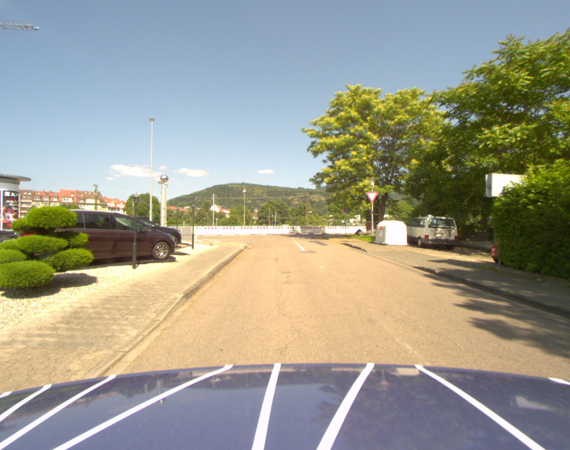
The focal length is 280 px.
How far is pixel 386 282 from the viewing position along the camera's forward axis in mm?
7745

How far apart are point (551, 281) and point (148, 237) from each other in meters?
11.5

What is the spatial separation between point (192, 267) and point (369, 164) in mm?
18884

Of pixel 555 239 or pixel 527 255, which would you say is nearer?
pixel 555 239

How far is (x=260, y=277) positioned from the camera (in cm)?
827

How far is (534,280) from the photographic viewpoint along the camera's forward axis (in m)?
7.50

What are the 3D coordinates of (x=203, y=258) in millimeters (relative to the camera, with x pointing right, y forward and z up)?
(-3575, 11924, -1455)

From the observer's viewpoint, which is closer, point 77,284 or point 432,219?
point 77,284

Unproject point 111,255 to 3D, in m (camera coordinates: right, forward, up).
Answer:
(-5.19, 8.04, -0.92)

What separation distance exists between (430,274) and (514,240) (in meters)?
2.46

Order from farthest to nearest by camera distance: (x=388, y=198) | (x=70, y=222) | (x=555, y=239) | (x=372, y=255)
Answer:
1. (x=388, y=198)
2. (x=372, y=255)
3. (x=555, y=239)
4. (x=70, y=222)

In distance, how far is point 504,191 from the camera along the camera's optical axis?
851cm

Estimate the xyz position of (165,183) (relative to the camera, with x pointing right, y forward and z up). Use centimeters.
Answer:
(-837, 1897, 288)

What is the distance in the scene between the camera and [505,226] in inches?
329

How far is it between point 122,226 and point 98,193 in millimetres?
60414

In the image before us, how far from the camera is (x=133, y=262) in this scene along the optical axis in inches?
313

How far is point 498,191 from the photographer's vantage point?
27.9 ft

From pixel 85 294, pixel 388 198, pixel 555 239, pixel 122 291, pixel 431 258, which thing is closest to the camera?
pixel 85 294

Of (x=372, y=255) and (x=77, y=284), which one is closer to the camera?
(x=77, y=284)

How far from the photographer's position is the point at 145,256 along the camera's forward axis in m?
9.02

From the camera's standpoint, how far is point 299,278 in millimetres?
8180

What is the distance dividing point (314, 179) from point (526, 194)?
2117 cm

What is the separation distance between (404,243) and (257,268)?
10.9 m
